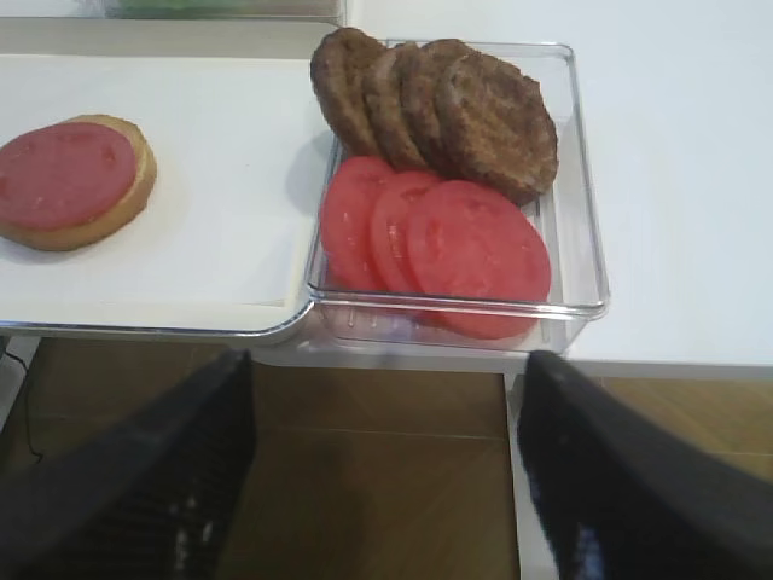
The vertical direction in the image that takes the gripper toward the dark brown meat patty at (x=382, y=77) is up.
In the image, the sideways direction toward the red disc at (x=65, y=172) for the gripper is left.
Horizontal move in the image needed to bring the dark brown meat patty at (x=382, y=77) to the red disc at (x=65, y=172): left.
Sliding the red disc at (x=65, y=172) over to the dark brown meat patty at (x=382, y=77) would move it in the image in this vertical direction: up.
